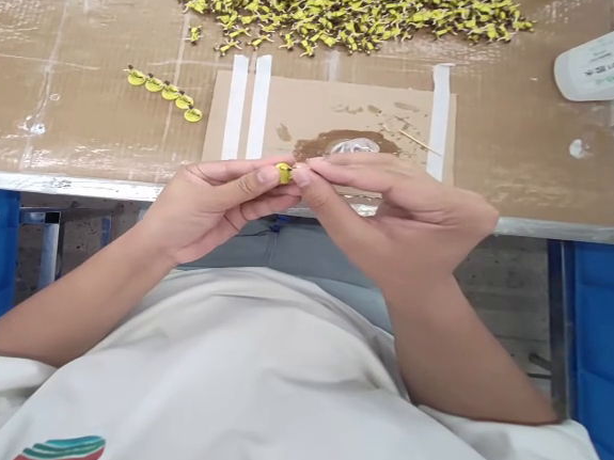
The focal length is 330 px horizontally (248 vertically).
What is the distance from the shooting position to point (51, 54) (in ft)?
0.792

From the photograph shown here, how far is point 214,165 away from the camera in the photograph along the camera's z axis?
233 millimetres

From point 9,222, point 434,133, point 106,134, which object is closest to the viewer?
point 106,134

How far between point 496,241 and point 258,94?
1.230 meters

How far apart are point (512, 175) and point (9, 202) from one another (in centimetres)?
64.4

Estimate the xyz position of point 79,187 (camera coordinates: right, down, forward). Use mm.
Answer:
(-215, -46, 276)

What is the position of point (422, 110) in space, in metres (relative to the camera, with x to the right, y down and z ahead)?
(0.114, -0.159, 0.359)

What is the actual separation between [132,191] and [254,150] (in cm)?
13.0

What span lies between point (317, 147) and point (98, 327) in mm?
287

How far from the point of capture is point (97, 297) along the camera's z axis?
0.244 meters

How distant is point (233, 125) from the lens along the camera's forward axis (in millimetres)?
304

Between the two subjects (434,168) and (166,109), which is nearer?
(166,109)

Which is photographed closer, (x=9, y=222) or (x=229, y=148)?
(x=229, y=148)

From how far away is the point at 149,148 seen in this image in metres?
0.287

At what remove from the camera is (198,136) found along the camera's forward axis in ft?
0.978

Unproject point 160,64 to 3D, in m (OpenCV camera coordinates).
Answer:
(-0.140, -0.218, 0.278)

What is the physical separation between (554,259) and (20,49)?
2.944ft

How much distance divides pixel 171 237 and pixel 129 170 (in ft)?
0.395

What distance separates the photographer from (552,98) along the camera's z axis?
1.323ft

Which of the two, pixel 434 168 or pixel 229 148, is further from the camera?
pixel 434 168

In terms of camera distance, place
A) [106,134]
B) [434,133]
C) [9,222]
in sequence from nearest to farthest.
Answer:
[106,134], [434,133], [9,222]

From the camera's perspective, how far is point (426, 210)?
20.2 cm

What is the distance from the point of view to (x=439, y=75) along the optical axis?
1.193 ft
